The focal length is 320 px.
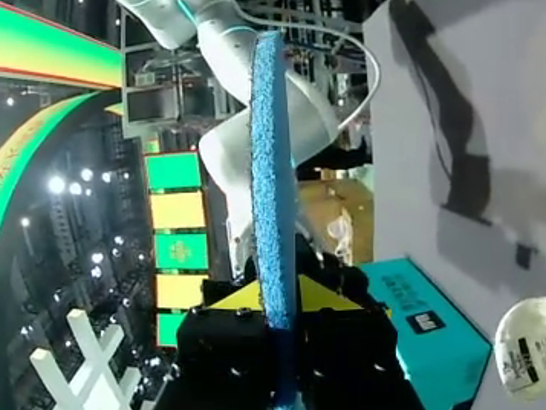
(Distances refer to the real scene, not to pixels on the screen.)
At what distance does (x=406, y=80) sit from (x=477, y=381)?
23.86 inches

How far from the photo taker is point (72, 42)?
160.96 inches

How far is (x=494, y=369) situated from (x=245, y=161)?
0.478 m

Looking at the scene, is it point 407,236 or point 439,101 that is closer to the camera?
point 439,101

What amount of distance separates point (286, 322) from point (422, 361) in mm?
415

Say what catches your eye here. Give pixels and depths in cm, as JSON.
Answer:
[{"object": "insole", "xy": [274, 162], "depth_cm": 8.1}]

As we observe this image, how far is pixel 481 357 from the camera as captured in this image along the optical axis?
379 millimetres

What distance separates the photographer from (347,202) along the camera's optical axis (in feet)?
10.350

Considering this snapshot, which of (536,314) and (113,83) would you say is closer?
(536,314)

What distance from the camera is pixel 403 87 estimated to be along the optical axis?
633mm

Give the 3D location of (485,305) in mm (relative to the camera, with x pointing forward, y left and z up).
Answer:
(400, -315, -165)

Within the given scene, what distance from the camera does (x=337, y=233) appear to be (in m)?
3.024

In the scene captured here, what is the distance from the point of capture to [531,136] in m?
0.277

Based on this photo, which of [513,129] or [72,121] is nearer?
[513,129]

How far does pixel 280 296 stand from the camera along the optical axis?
0.085 m

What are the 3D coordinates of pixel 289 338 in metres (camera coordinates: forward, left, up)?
(0.087, -0.004, -0.038)

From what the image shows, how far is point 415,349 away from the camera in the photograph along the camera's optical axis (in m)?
0.418

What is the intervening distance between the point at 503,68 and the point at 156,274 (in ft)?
25.609
